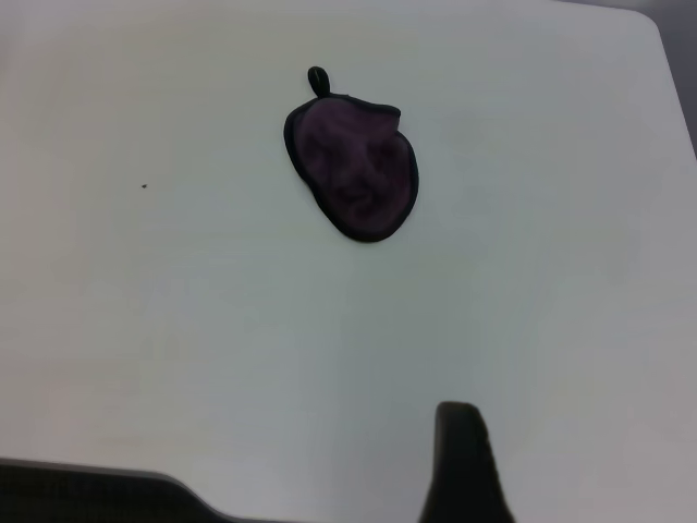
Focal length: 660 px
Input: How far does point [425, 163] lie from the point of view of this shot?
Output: About 62.5 cm
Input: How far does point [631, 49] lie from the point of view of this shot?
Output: About 74.0 cm
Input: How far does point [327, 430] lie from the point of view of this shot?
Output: About 48.1 cm
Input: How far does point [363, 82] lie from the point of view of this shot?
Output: About 67.6 cm
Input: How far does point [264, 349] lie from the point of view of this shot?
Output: About 51.1 cm
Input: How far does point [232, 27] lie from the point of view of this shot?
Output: About 70.1 cm
